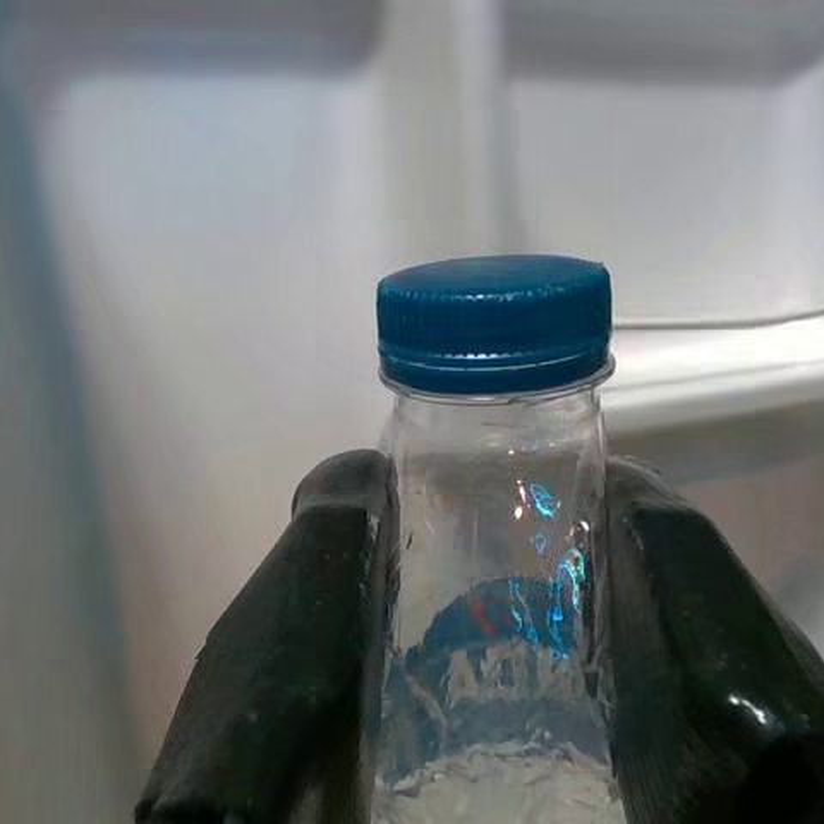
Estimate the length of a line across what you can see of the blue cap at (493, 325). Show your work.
True size ≈ 2.7 cm
Opposite edges: (379, 331), (612, 320)
Apparent size = √((612 − 379)² + (331 − 320)²) = 233 px
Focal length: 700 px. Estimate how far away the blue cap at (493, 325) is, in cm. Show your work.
Depth = focal length × true size ÷ apparent size = 700 × 2.7 ÷ 233 = 8.1 cm
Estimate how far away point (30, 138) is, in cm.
15.4
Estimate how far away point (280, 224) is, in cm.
17.3
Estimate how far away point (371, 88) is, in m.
0.170
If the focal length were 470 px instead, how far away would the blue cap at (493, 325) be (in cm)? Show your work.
Depth = focal length × true size ÷ apparent size = 470 × 2.7 ÷ 233 = 5.4 cm
